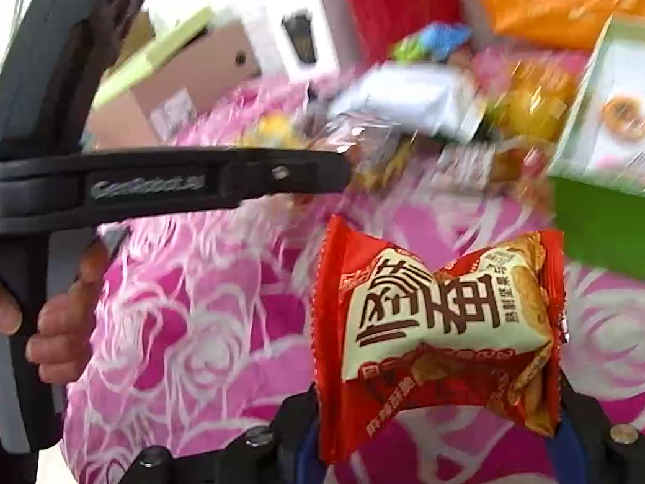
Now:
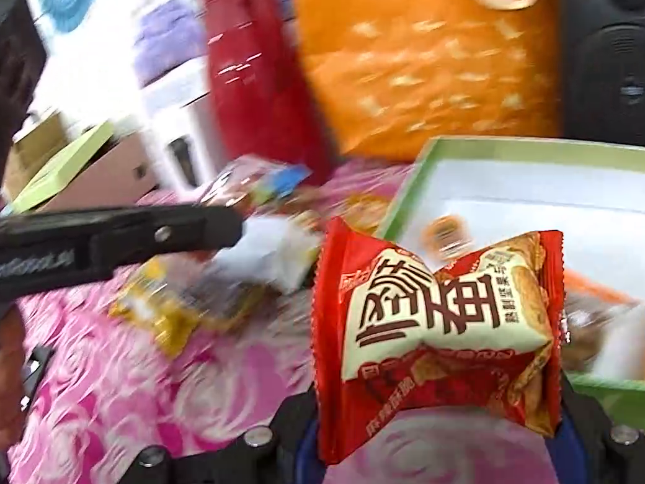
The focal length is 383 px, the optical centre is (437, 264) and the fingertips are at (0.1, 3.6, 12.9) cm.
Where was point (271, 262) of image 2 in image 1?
[444, 107]
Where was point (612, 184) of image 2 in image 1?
out of view
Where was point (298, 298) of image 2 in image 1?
[467, 152]
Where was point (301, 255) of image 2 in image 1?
[471, 108]
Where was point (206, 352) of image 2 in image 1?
[337, 213]
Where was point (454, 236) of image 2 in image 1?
[630, 114]
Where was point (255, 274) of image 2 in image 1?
[420, 119]
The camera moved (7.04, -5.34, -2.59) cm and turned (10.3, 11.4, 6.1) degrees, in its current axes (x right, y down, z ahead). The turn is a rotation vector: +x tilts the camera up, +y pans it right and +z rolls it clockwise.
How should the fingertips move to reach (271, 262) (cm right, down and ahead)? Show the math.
Same point in image 1: (444, 107)
Lens distortion: too large to triangulate
Depth by eye ~ 26.1 cm
Right of the camera ~ -12.1 cm
Down from the camera ~ -0.2 cm
From the fingertips = (right, down, depth) - fingertips = (-12.1, -0.2, 26.1) - (0.1, 3.6, 12.9) = (-12.2, -3.8, 13.2) cm
Between the fingers? no
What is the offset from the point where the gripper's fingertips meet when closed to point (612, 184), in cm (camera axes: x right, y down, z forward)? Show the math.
Same point in image 1: out of view, so can't triangulate
Depth by eye ~ 30.6 cm
Right of the camera ~ 15.3 cm
Down from the camera ~ -7.0 cm
From the fingertips = (right, down, depth) - fingertips = (15.3, -7.0, 30.6) - (0.1, 3.6, 12.9) = (15.2, -10.6, 17.7) cm
Between the fingers? no
